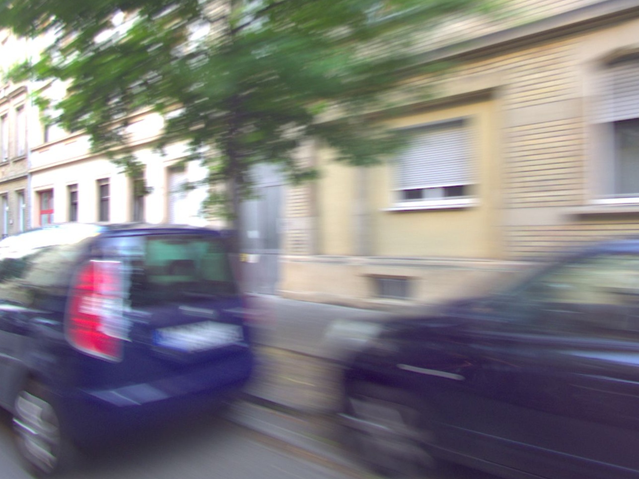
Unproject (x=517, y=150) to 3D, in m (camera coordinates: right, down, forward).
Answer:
(2.92, -1.28, 7.46)

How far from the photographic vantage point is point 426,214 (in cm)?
863

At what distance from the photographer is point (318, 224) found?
33.3ft

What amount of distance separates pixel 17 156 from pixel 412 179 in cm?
1972

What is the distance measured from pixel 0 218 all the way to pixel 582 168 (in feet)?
80.2

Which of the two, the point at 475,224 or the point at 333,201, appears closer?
the point at 475,224

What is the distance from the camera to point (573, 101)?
7.00 m

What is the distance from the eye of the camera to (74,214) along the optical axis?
18065mm

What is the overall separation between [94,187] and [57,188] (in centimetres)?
302

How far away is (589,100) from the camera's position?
6848 mm

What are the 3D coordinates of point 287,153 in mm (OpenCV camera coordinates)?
(-531, -1373, 8028)

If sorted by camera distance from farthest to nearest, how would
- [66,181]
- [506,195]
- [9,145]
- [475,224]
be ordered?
[9,145]
[66,181]
[475,224]
[506,195]

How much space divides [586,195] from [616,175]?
0.55 meters

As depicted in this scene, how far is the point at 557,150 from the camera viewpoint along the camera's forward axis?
7.13 metres

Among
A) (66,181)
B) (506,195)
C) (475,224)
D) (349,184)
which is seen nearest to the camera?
(506,195)

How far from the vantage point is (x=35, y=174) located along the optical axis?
19570 mm

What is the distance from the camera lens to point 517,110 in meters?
7.45

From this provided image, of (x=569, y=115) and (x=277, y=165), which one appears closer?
(x=569, y=115)

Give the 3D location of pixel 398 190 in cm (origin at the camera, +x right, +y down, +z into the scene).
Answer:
(144, -87, 914)

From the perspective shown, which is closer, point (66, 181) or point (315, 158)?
point (315, 158)

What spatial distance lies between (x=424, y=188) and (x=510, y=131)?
5.84 ft

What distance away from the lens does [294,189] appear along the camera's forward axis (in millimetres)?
8959

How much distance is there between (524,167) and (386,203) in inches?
98.9
